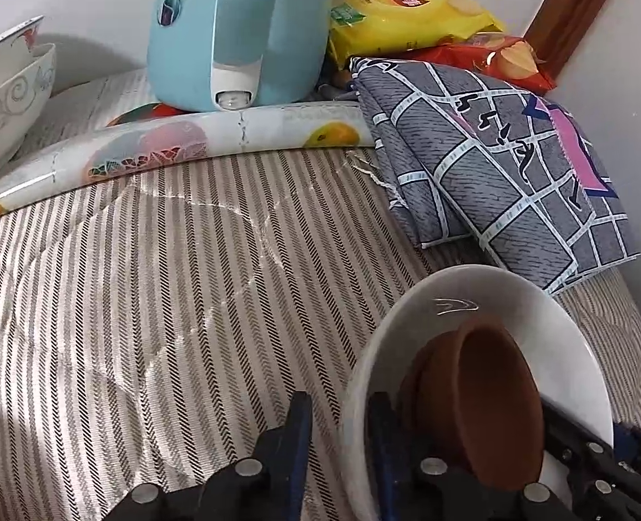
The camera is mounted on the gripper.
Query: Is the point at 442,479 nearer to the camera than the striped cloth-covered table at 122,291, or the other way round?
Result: That's the point at 442,479.
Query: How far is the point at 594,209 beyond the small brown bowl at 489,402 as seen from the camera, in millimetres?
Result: The gap is 127 mm.
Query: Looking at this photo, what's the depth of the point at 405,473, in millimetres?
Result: I'd say 67 mm.
